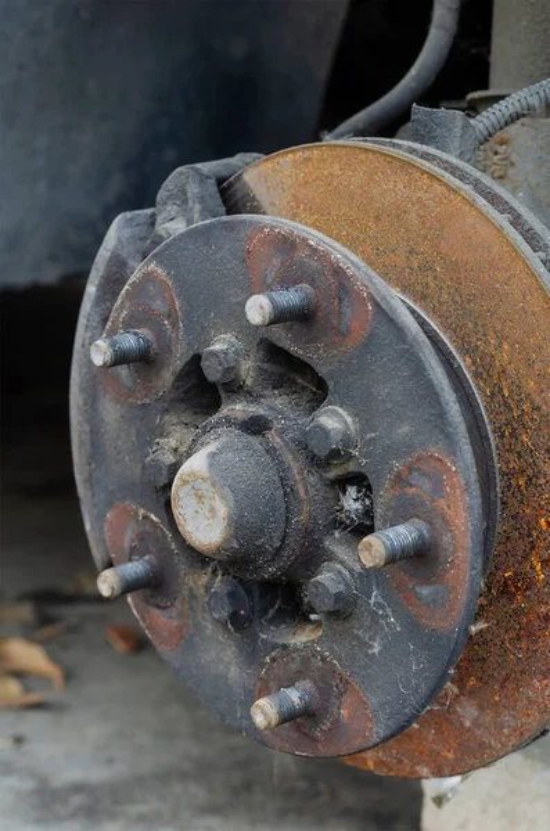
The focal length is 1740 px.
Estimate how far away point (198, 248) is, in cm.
56.1
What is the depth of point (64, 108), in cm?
70.8
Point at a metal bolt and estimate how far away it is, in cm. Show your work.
Location: (395, 543)
Edges: (359, 556), (428, 532)
Size in the image = sqrt((428 - 359)**2 + (556 - 532)**2) = 73 px
Physical size ~ 2.1 cm
Distance = focal length * physical size / size in the image = 1740 * 2.1 / 73 = 50.1 cm
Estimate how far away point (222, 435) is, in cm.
54.5
